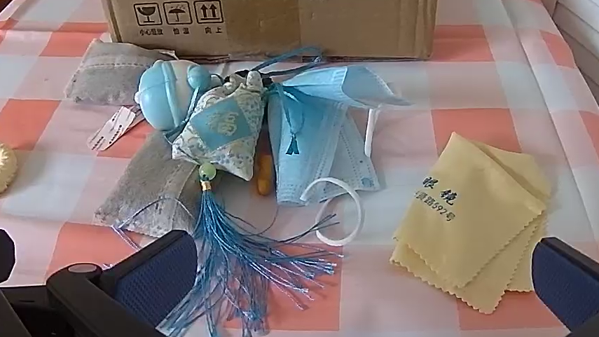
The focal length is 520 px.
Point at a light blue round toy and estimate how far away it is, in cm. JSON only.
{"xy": [171, 87], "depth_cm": 30.6}
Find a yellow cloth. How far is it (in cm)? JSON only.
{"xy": [467, 236], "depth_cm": 26.5}
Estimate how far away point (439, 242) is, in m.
0.261
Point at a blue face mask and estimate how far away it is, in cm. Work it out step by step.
Pixel: (315, 138)
Endpoints: (332, 66), (345, 182)
Span in pixels = sqrt((345 - 332)**2 + (182 - 66)**2) = 117 px
Real span ~ 6.8 cm
Depth = focal length * real span / span in pixels = 520 * 6.8 / 117 = 30.2 cm
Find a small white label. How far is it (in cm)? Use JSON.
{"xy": [125, 119], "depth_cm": 33.5}
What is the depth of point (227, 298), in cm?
24.1
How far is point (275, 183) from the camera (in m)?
0.301
